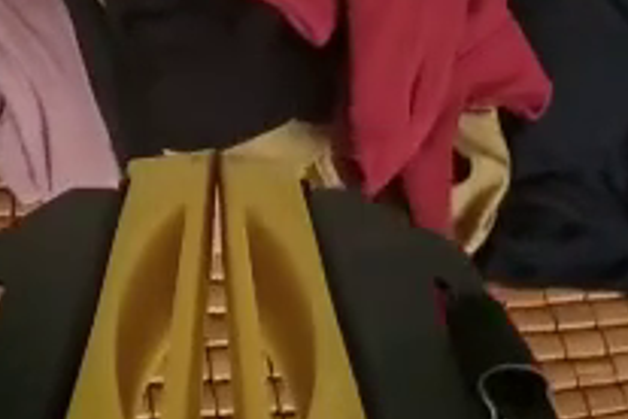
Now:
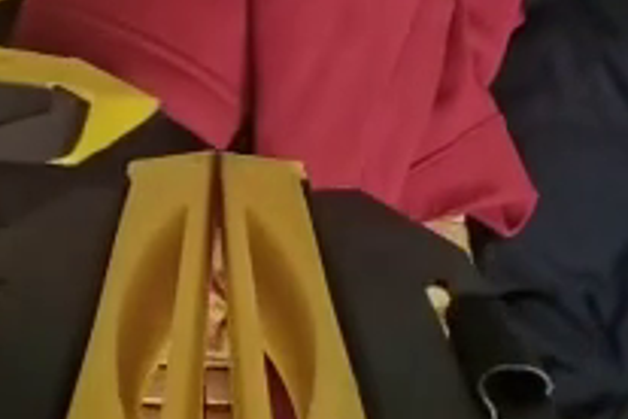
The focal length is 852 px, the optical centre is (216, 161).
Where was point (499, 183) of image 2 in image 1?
[522, 75]
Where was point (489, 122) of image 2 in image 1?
[509, 28]
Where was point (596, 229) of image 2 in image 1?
[603, 115]
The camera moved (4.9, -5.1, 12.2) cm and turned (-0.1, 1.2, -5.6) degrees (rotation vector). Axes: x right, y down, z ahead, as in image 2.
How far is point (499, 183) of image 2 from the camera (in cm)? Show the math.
Match in image 1: (522, 75)
Lens distortion: too large to triangulate
Estimated depth ≈ 48.3 cm
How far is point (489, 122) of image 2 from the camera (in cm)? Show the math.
Match in image 1: (509, 28)
Lens distortion: too large to triangulate
Estimated depth ≈ 46.7 cm
